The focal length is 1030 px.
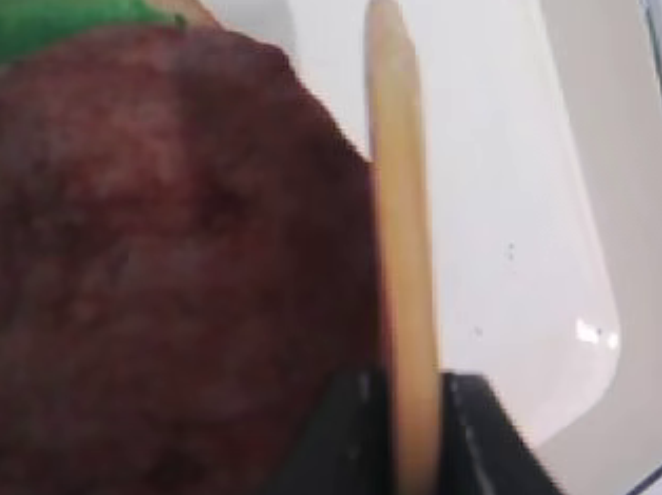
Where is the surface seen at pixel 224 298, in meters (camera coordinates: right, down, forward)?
(-0.016, 0.008, 0.160)

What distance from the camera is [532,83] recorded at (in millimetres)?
245

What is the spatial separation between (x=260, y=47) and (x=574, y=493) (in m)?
0.15

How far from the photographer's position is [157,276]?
15.4 centimetres

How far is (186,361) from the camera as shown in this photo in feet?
0.52

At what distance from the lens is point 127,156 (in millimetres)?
150

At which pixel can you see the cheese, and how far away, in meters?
(399, 203), 0.098 meters

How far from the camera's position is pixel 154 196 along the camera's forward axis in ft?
0.50

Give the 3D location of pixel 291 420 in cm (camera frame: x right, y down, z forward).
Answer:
(-0.6, 2.8, 16.9)

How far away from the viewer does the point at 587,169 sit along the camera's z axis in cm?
25.6

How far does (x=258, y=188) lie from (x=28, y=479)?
5.2cm

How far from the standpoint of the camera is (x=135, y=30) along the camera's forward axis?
0.16 m

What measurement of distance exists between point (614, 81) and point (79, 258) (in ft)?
0.48

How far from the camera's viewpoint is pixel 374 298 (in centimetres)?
17.3

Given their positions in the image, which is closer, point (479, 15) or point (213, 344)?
point (213, 344)

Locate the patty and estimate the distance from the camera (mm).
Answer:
(83, 308), 149 mm

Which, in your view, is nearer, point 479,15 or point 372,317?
point 372,317

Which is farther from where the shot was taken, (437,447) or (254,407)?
(254,407)
